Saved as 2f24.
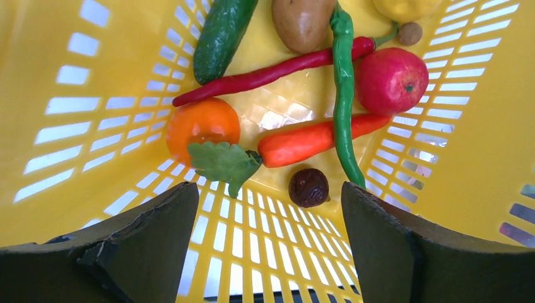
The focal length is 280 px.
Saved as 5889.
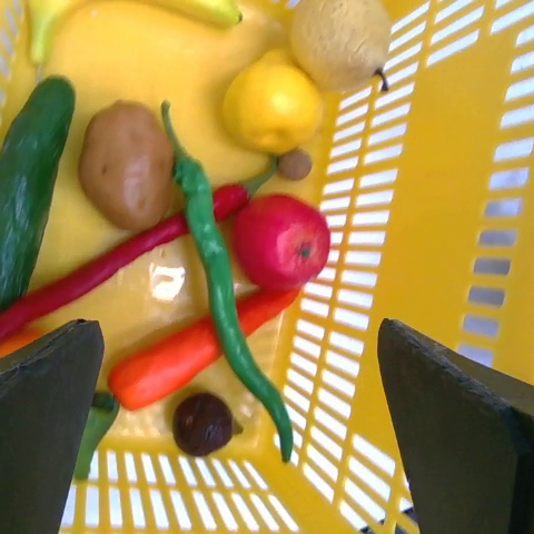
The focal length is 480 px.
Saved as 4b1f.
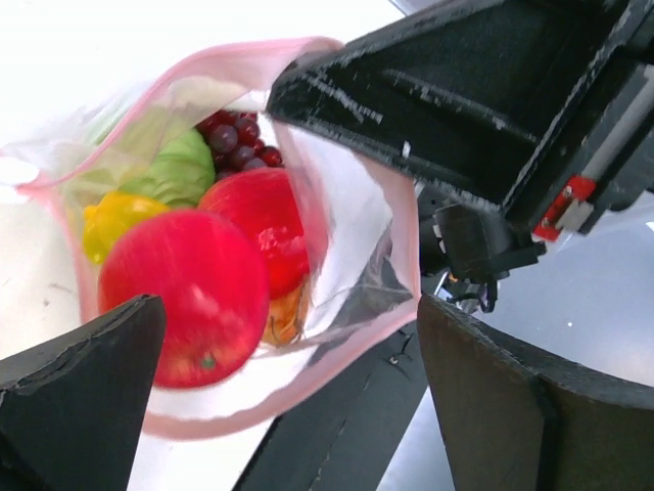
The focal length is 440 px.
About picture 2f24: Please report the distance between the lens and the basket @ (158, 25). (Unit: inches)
approx. 7.7 inches
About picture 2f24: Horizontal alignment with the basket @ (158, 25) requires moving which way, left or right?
left
